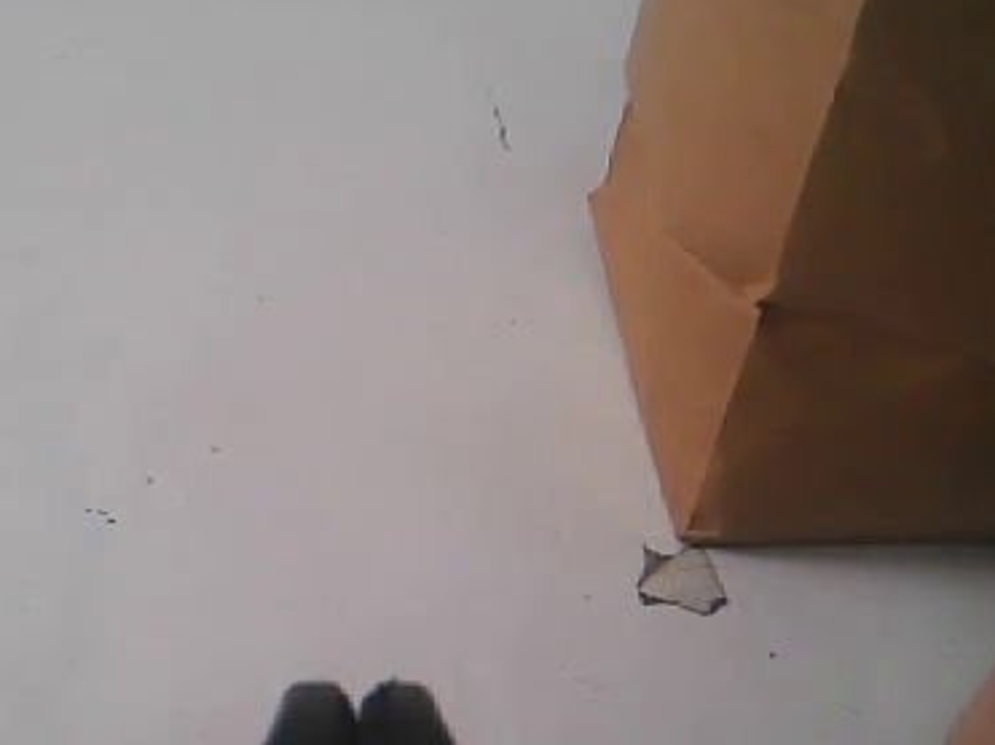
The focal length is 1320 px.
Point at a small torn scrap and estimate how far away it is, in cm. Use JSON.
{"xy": [682, 582], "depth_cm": 31.3}
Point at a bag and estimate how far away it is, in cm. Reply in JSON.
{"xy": [891, 196], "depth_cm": 25.5}
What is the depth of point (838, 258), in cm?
26.6
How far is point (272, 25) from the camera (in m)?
0.530
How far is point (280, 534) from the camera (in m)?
0.320
